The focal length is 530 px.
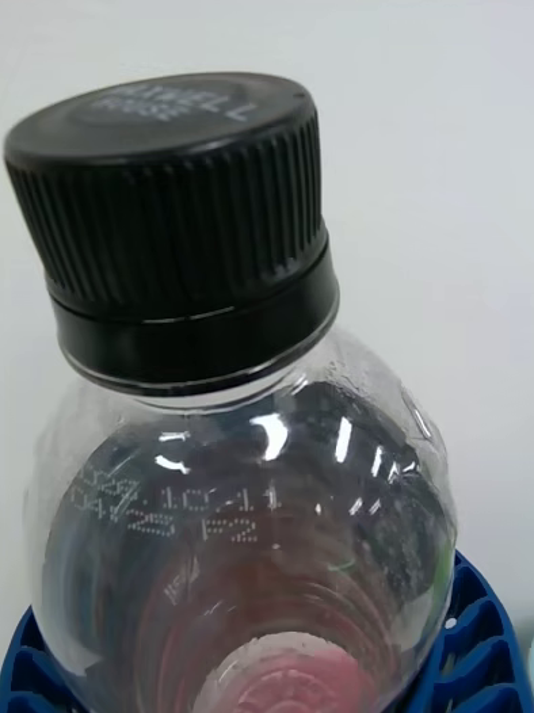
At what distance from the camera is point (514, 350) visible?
305mm

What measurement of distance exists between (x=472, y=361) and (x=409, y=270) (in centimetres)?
6.3

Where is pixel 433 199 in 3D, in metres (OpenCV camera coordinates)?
(0.093, -0.087, 0.298)

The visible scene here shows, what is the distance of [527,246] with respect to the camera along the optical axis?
30.3 cm

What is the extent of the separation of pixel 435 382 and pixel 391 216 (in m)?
0.097

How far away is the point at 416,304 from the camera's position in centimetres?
29.9

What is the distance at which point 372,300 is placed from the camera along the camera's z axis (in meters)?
0.296

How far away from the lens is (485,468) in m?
0.308

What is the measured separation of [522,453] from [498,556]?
0.207ft

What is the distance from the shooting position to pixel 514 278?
0.303 meters

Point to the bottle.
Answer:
(244, 476)

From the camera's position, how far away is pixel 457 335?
0.989 feet

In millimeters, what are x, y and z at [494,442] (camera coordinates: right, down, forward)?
(132, 50, 308)

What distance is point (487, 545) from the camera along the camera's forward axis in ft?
1.015

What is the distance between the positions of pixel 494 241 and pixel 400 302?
0.212ft
